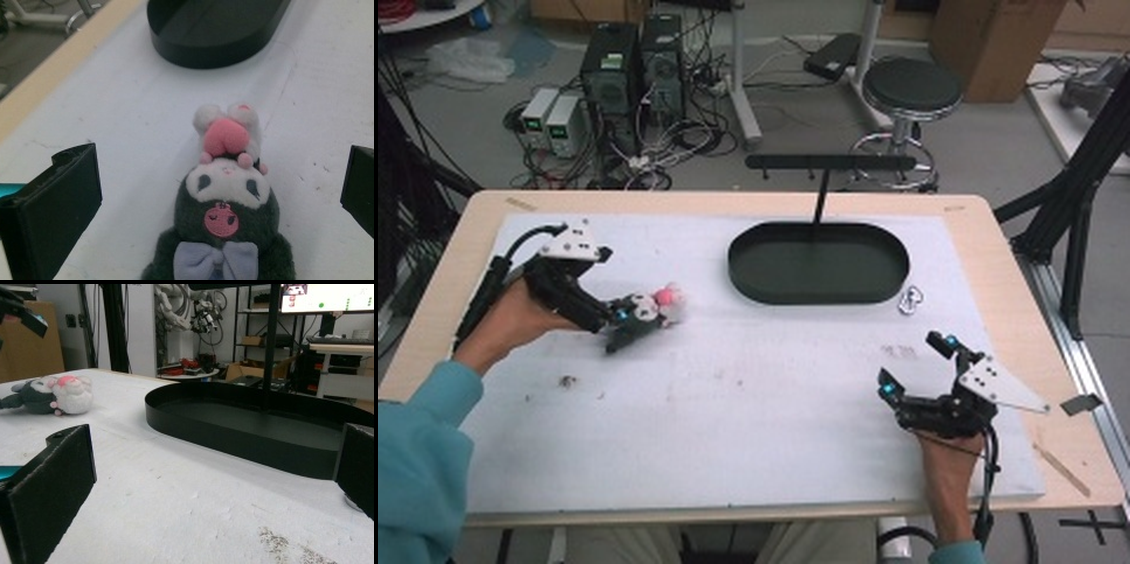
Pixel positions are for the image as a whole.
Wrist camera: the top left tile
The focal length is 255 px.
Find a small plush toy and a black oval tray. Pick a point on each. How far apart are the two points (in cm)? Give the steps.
Small plush toy: at (223, 202), depth ≈ 14.5 cm
Black oval tray: at (211, 29), depth ≈ 31.2 cm
Difference in the image plane ≈ 17.2 cm
Depth difference = 31.2 − 14.5 = 16.7 cm
Total distance = √(difference in the image plane² + depth difference²) = √(17.2² + 16.7²) = 24.0 cm
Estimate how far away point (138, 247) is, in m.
0.188
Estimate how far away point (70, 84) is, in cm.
29.8
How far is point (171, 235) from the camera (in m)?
0.160
